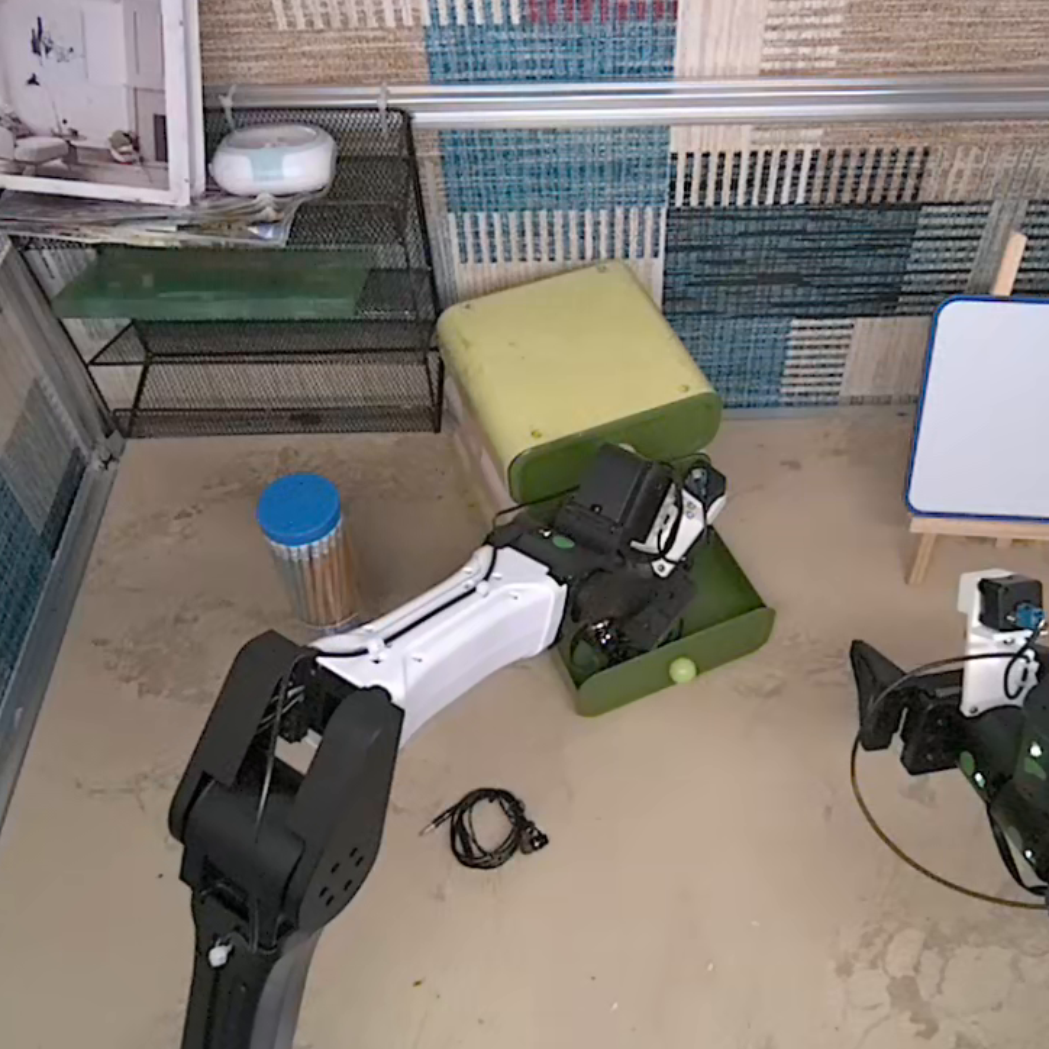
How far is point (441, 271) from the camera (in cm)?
111.9
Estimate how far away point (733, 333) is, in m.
1.194
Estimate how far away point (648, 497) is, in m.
0.784
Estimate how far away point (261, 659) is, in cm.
55.5
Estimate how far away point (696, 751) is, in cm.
97.2
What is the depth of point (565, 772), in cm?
96.9
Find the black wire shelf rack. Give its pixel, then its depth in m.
(306, 332), 1.171 m
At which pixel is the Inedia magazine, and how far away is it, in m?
(63, 100), 0.823 m
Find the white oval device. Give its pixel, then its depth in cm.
(260, 158), 88.2 cm
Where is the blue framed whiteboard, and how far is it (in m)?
(1027, 409), 0.980 m
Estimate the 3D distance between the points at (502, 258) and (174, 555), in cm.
45.5
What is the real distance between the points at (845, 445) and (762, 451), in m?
0.091
